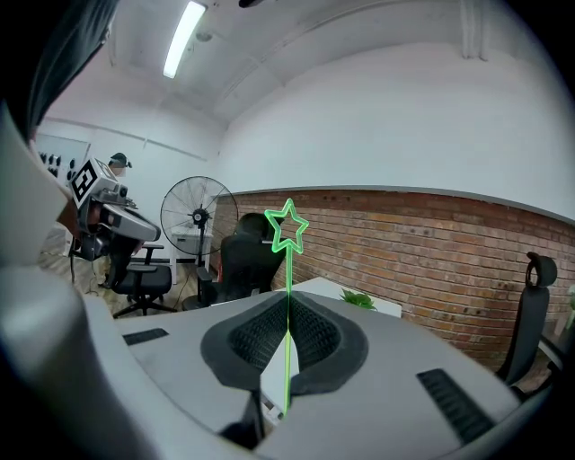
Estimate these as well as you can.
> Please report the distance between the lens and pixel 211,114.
approximately 214.0 cm
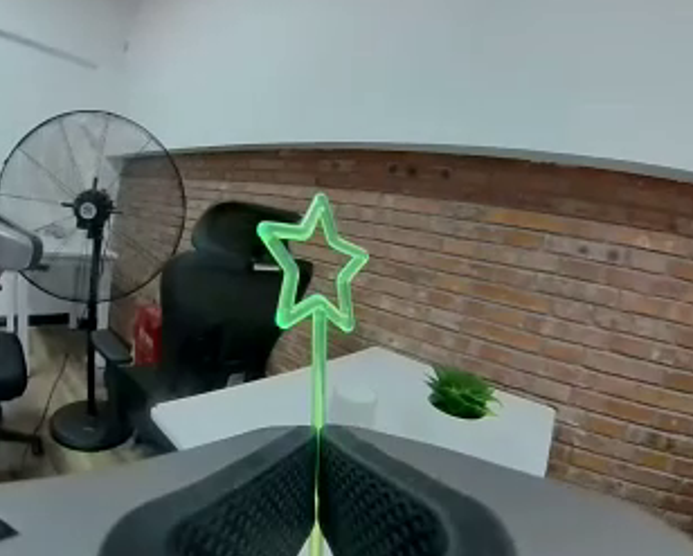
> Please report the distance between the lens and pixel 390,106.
approximately 102.5 cm
